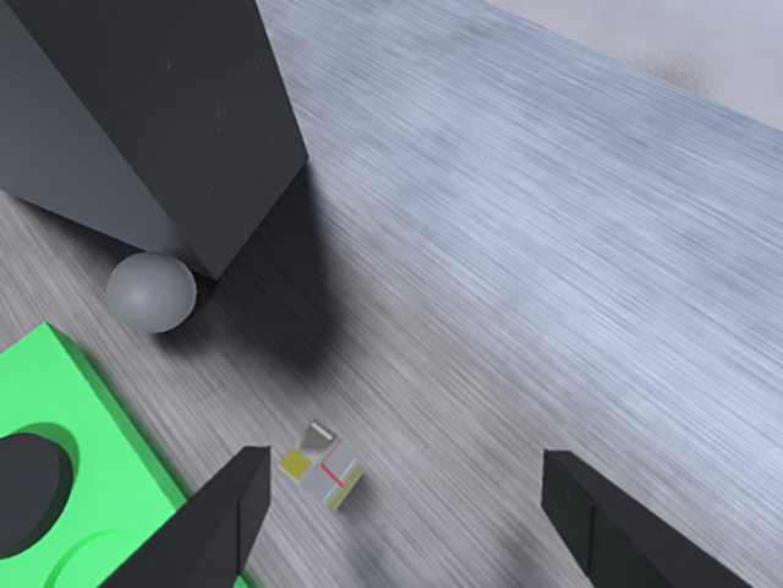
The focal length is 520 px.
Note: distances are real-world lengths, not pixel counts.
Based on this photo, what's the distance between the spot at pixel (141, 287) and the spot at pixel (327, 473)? 12.5 cm
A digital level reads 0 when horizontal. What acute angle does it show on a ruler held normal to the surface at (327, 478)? 0°
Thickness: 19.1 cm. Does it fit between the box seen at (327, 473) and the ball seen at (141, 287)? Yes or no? no
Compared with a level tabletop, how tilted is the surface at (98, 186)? 90°
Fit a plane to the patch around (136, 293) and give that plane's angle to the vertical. 55°
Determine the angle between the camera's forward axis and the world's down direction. 32°
